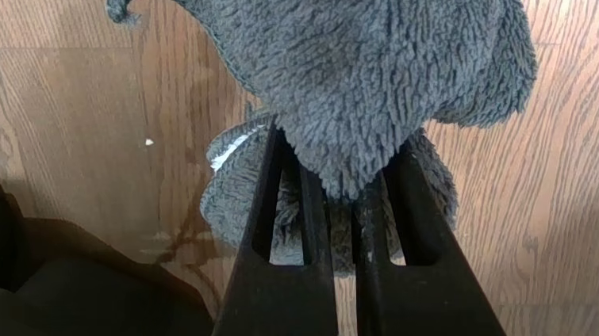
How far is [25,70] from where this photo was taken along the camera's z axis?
44.7 centimetres

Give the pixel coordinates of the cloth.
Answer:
(336, 11)

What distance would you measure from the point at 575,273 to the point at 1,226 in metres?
0.601

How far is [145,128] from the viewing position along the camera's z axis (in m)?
0.477

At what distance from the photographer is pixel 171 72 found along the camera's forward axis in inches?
17.65

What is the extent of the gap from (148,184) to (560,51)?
1.318 ft

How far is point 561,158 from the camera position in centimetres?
50.2

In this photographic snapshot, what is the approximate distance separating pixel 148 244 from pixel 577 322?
0.498 m

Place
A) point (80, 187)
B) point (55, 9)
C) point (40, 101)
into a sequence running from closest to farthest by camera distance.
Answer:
point (55, 9)
point (40, 101)
point (80, 187)

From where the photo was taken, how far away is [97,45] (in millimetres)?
435

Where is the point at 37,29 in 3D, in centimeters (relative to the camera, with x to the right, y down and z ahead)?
(-22.7, -12.0, 42.7)

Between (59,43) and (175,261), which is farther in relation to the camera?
(175,261)

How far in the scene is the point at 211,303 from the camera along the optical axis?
58.6 cm

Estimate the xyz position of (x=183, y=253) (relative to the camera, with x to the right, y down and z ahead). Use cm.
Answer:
(-12.4, 8.9, 55.3)

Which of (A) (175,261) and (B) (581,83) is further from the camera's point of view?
(A) (175,261)

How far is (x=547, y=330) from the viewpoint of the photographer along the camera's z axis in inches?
24.52

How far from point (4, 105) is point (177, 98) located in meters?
0.162

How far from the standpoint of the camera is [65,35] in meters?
0.430
